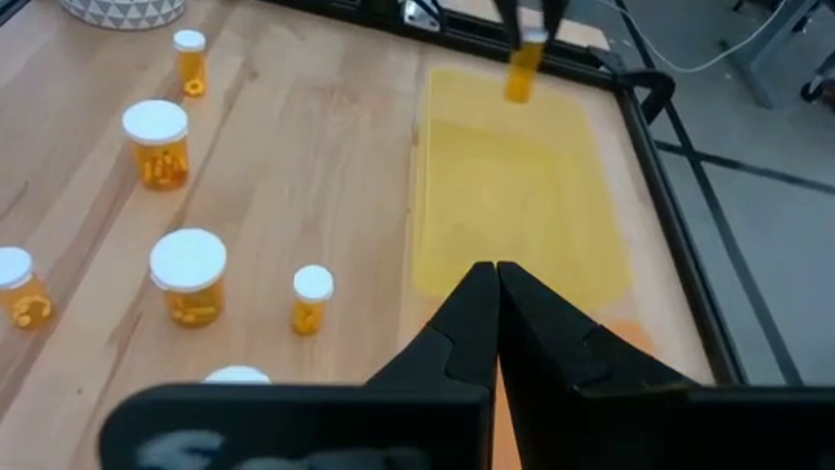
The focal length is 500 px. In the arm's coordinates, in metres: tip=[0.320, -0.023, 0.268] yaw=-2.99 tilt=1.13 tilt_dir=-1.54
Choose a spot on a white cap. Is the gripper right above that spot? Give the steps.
White cap: pixel (187, 261)
Where the gripper would land: below the picture
Offset right in the picture ≈ -0.125 m
Offset up in the picture ≈ 0.125 m
Picture right, in the arm's axes = (cos(yaw), sin(yaw)) = (cos(-2.99), sin(-2.99)) = (-0.989, -0.151)
Picture up, in the arm's axes = (-sin(yaw), cos(yaw)) = (0.151, -0.989)
Move = offset right × picture right + offset up × picture up = -0.125 × (-0.989, -0.151) + 0.125 × (0.151, -0.989) = (0.142, -0.105) m
New position = tip + move = (0.320, -0.023) + (0.142, -0.105) = (0.462, -0.128) m
Distance to move = √(0.142² + (-0.105)²) = 0.177 m
Lined up (within 0.02 m)? 0.177 ≥ 0.02, so no
